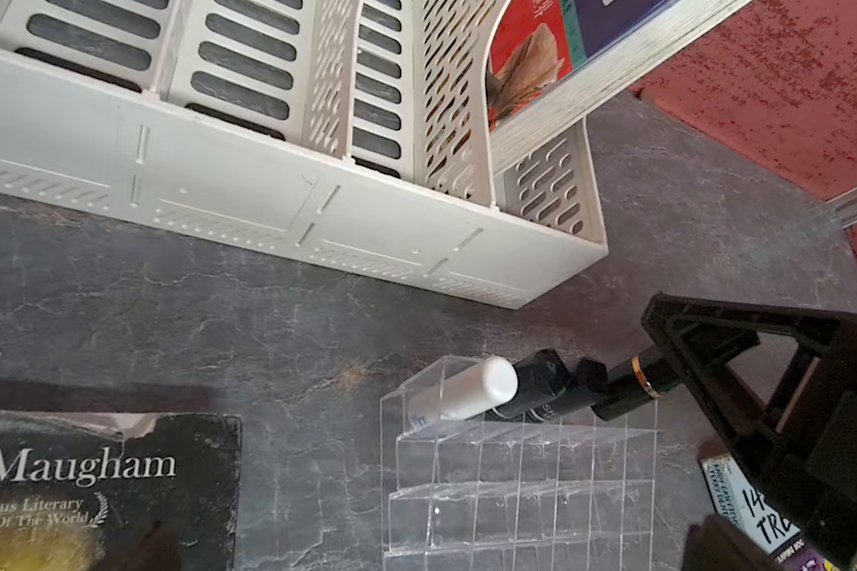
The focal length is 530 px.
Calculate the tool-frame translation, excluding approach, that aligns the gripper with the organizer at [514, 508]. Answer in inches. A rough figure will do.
right 2 and down 7
